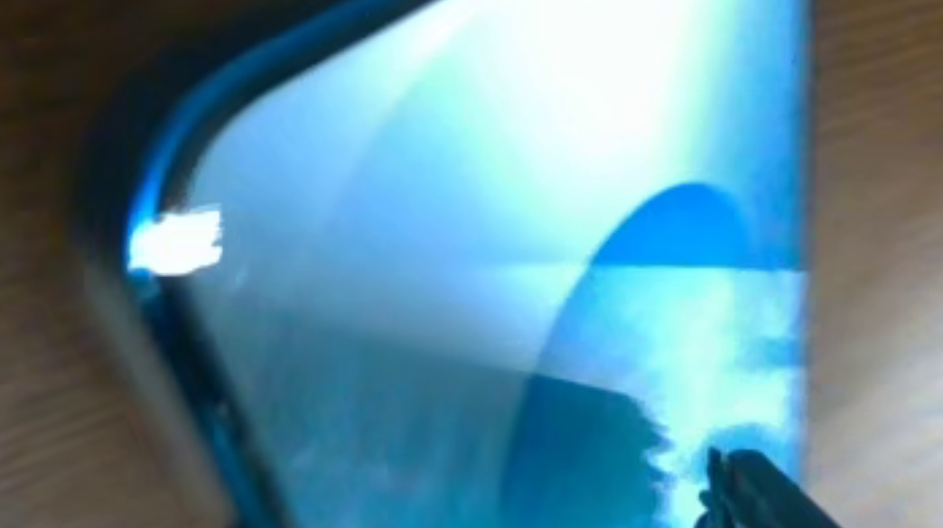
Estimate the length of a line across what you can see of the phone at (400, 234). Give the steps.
Actual size ≈ 7.9 cm
Endpoints: (79, 234), (803, 234)
Size in the image = 803 - 79 = 724 px
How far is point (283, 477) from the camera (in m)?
0.076
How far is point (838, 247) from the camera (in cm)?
13.0
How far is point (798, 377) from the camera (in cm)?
13.5
